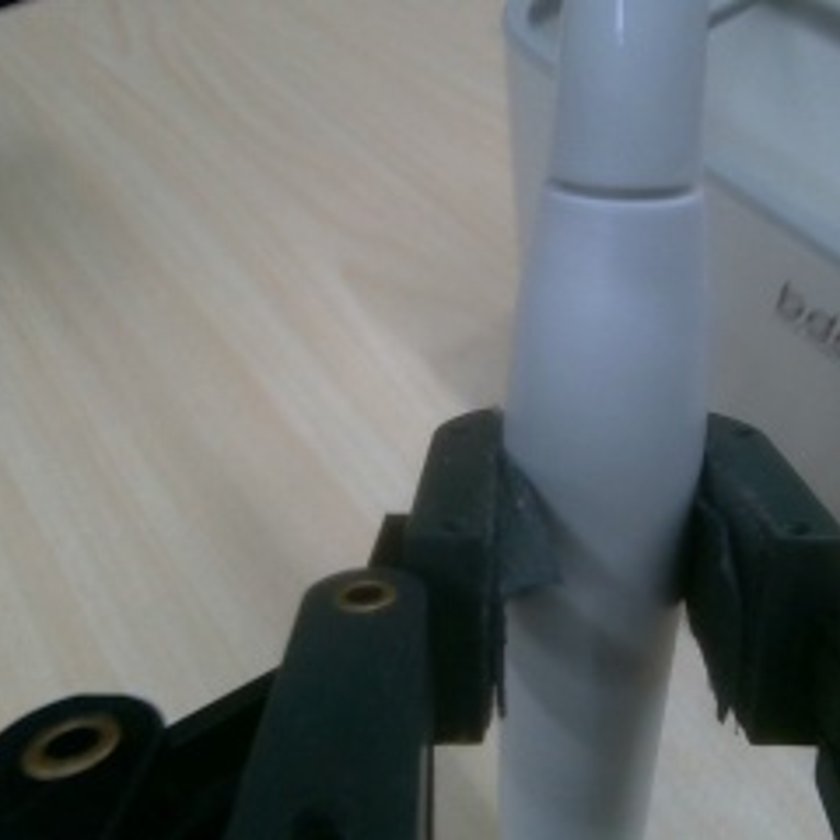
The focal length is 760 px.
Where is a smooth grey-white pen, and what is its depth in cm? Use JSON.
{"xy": [607, 439], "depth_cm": 8.3}
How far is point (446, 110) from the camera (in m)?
0.35
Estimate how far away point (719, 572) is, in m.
0.08
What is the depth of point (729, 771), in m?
0.20
